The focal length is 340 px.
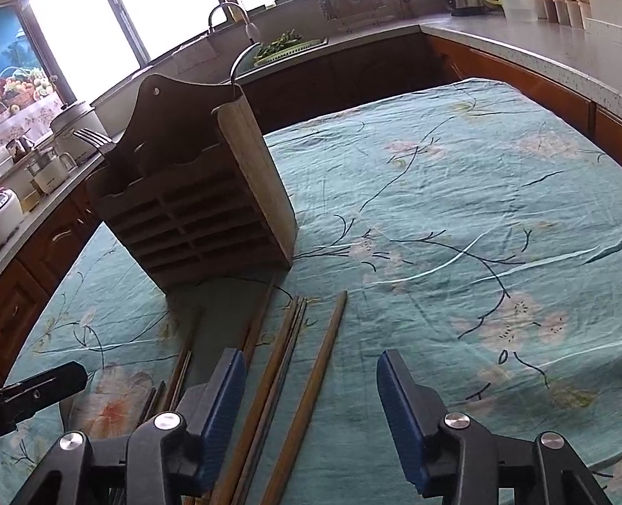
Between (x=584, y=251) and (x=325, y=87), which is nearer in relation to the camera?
(x=584, y=251)

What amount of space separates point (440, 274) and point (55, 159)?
5.153ft

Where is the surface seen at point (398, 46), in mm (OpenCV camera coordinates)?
(295, -702, 969)

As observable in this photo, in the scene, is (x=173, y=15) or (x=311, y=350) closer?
(x=311, y=350)

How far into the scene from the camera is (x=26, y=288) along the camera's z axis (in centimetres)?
79.1

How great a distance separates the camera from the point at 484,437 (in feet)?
0.22

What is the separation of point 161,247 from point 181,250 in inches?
0.74

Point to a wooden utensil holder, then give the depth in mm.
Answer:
(191, 215), 239 mm

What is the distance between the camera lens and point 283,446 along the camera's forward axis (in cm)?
15.3

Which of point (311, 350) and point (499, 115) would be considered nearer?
point (311, 350)

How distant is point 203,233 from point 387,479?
20.6 centimetres

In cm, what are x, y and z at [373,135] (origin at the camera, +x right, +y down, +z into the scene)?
(7.6, -14.3, 39.3)

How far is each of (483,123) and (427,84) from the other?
860 mm

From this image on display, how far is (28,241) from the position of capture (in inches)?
32.46

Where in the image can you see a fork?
[91, 138]

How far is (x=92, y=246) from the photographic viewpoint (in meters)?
0.49

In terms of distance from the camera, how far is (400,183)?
11.73 inches

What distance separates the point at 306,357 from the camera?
19.5cm

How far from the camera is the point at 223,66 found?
4.835 ft
